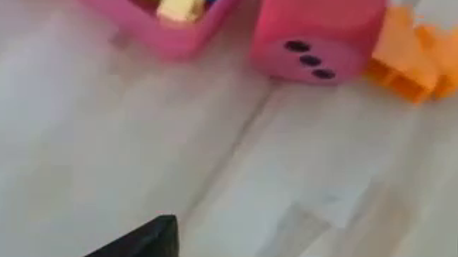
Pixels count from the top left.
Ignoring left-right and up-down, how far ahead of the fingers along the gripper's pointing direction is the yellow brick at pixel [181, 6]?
About 23.5 centimetres
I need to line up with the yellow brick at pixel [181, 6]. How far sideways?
Left by 8.0 centimetres
